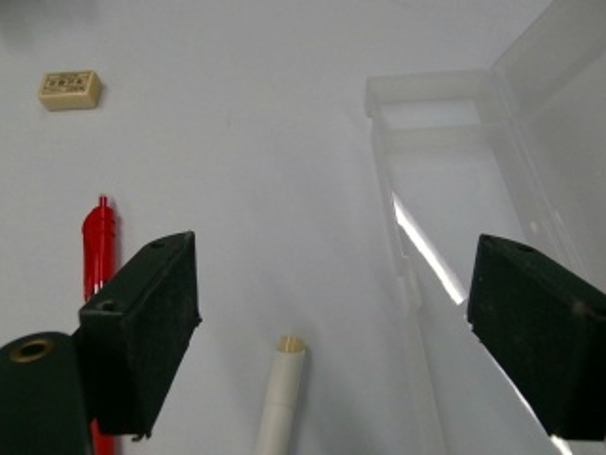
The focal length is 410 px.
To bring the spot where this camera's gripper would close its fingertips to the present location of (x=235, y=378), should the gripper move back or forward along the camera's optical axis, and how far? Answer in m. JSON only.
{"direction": "forward", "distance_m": 0.063}

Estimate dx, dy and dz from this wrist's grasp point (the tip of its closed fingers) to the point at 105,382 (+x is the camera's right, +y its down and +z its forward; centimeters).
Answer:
(-3.8, 1.9, -4.6)

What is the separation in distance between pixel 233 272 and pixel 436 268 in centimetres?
9.8

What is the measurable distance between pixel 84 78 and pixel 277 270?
0.590 ft

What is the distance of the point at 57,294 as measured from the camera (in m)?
0.20

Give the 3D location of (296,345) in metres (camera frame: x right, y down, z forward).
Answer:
(-0.003, 0.050, 0.174)

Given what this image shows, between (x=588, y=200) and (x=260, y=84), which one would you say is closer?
(x=588, y=200)

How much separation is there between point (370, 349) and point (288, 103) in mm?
156

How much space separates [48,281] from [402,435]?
0.18 metres

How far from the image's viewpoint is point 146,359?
0.230 ft

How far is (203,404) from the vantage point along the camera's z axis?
0.17 meters

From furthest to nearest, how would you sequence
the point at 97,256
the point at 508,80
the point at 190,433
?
1. the point at 508,80
2. the point at 97,256
3. the point at 190,433

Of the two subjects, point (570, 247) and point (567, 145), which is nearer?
point (570, 247)

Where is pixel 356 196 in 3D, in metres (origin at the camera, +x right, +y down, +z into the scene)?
(0.029, -0.017, 0.221)

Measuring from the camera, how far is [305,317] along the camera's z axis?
0.19 metres

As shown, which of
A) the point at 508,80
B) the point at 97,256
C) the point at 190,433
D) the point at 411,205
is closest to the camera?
the point at 190,433

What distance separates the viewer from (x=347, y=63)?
0.27 m

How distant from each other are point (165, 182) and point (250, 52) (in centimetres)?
11.8

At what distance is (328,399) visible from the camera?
0.17 metres

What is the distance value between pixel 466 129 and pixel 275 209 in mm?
122

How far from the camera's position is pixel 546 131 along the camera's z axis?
0.24 metres

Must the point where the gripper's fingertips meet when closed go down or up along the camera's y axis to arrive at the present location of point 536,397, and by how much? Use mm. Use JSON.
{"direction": "down", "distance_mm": 25}

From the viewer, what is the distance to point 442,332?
0.18m

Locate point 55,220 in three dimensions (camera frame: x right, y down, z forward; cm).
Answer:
(-13.4, -0.4, 21.9)

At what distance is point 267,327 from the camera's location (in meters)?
0.19

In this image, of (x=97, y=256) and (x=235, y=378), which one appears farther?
(x=97, y=256)

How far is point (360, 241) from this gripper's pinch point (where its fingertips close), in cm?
9.7
